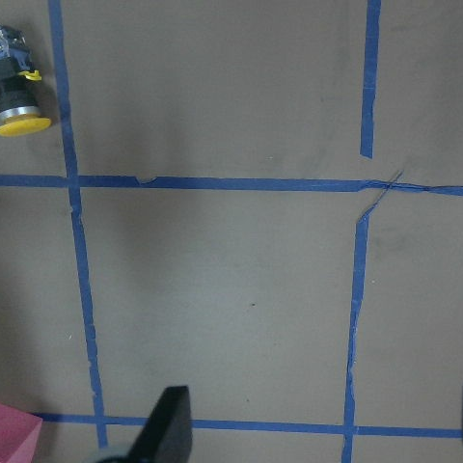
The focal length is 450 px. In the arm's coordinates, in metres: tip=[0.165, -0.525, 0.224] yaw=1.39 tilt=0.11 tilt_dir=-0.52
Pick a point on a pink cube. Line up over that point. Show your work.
Pink cube: pixel (9, 429)
Where the gripper would land: (316, 245)
Offset right in the picture ≈ -0.285 m
Offset up in the picture ≈ -0.168 m
Picture right, in the arm's axes = (cos(yaw), sin(yaw)) = (cos(1.39), sin(1.39)) = (0.180, 0.984)
Picture up, in the arm's axes = (-sin(yaw), cos(yaw)) = (-0.984, 0.180)
Move = offset right × picture right + offset up × picture up = -0.285 × (0.180, 0.984) + (-0.168) × (-0.984, 0.180) = (0.114, -0.311) m
New position = tip + move = (0.165, -0.525) + (0.114, -0.311) = (0.279, -0.836) m
Length of the move = √(0.114² + (-0.311)²) = 0.331 m
Lined up already (within 0.02 m)? 0.331 ≥ 0.02, so no
